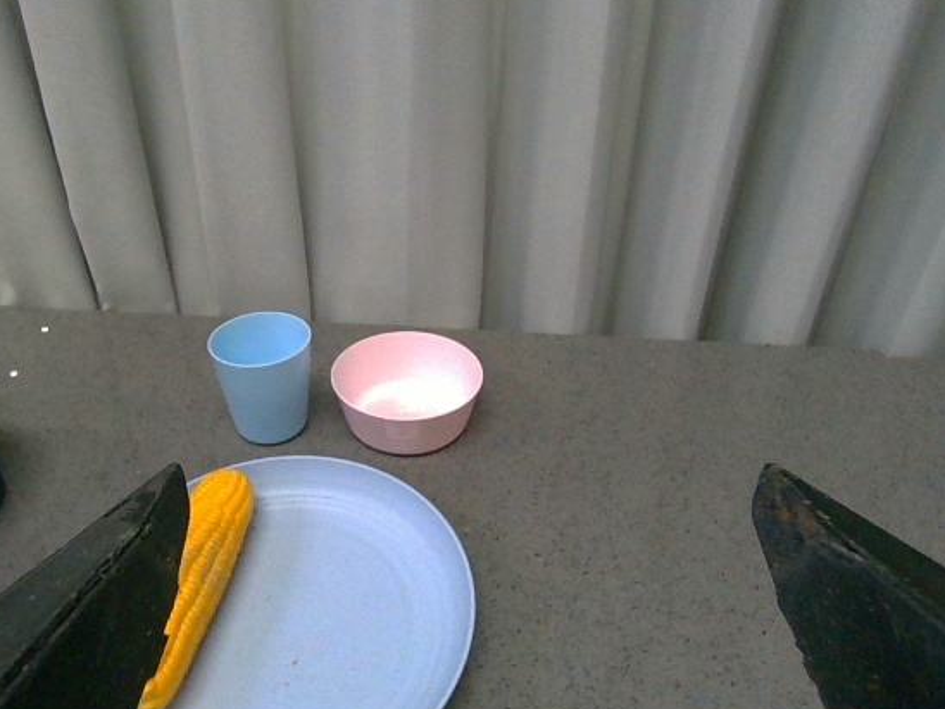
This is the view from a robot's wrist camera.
If this image were displayed normally, would the corn show up on the left or right half?
Left
With x increasing rightward, is the step dx from the corn to the image centre positive?
Yes
